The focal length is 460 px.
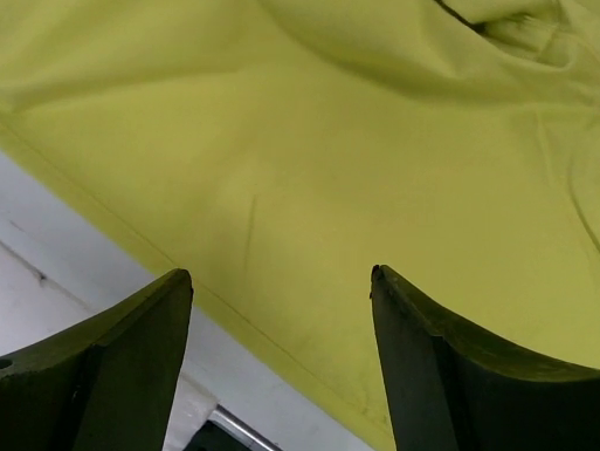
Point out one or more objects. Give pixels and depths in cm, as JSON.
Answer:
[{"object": "cloth", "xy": [307, 84], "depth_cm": 26.0}]

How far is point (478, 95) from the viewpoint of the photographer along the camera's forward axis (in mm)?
252

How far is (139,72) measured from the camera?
0.876 feet

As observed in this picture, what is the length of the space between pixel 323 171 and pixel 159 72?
0.112 m

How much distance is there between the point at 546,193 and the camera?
26.3 cm

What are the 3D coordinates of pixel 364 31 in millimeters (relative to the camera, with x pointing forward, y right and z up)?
(246, 35, 105)

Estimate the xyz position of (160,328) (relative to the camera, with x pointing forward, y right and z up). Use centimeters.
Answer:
(11.5, -3.4, -2.5)

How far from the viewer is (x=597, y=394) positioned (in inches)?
1.64

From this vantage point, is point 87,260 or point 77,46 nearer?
point 77,46

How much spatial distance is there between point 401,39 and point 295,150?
8.5 centimetres

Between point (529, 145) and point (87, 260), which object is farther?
point (87, 260)

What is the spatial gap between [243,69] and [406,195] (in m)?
0.119

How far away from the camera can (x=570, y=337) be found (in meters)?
0.276

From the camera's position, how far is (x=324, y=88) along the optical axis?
25.9cm

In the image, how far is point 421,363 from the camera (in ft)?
0.290

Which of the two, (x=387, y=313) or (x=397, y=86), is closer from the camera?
(x=387, y=313)

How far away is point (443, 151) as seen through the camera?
0.857 feet

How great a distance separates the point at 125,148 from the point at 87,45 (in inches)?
2.43
